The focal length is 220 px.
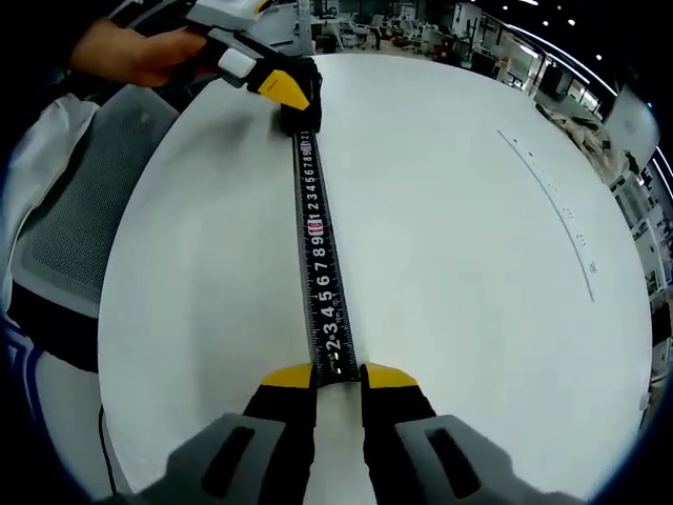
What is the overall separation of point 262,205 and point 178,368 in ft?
0.50

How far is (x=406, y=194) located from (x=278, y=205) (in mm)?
112

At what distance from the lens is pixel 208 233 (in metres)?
0.17

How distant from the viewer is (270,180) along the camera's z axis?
19.3cm

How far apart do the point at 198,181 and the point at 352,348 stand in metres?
0.23

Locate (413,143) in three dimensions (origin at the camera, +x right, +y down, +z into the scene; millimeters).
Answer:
(83, -132, 218)

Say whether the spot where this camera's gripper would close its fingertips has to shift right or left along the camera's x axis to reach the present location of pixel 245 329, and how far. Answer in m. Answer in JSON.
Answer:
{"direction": "left", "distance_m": 0.069}

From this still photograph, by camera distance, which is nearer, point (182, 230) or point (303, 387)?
point (303, 387)

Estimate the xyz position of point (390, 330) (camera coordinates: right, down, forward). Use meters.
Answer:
(0.033, 0.046, 0.137)

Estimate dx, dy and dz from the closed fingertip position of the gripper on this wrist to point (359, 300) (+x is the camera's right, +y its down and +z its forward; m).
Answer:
(0.009, -0.035, 0.021)

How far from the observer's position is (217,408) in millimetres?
112

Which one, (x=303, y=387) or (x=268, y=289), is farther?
(x=268, y=289)

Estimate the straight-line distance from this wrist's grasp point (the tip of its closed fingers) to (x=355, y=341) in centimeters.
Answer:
1.5

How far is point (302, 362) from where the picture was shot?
12.9 centimetres

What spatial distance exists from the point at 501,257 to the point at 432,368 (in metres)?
0.11

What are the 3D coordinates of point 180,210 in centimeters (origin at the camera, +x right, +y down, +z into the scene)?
(-16.5, -5.1, 18.3)

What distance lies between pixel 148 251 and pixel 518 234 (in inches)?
14.67

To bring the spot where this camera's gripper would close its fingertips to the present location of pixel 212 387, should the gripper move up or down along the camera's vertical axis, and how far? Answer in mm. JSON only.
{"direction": "down", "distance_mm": 27}

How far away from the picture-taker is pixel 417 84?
1.032 feet

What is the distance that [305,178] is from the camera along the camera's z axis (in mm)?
178

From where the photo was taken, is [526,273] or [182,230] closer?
[526,273]

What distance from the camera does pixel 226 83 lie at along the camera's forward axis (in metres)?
0.36

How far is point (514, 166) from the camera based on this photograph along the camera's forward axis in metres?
0.22

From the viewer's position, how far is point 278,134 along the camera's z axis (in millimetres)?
227

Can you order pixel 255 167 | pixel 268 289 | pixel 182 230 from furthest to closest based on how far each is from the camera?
1. pixel 255 167
2. pixel 182 230
3. pixel 268 289

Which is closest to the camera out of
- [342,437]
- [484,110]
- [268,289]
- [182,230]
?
[342,437]

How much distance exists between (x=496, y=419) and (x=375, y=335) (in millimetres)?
124
